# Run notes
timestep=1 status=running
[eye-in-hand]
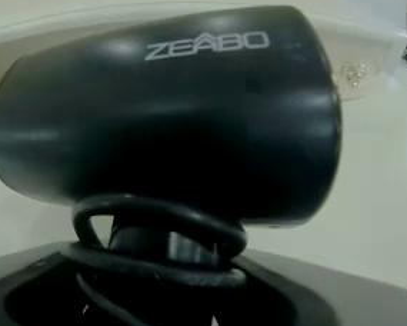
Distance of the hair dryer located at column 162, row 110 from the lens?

Somewhere near 5.5 centimetres.

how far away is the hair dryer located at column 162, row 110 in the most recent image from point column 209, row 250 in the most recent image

Best guess: 5.3 centimetres.

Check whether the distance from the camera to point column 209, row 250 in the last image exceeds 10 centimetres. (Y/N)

N

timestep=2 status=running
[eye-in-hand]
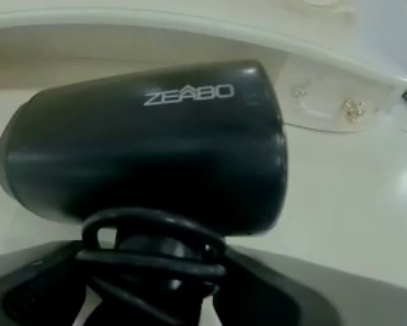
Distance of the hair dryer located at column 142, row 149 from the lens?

Its depth is about 7.7 centimetres.

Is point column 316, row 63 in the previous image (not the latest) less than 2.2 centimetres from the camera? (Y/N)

N

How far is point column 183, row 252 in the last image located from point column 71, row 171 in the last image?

About 5.8 centimetres, straight-line.

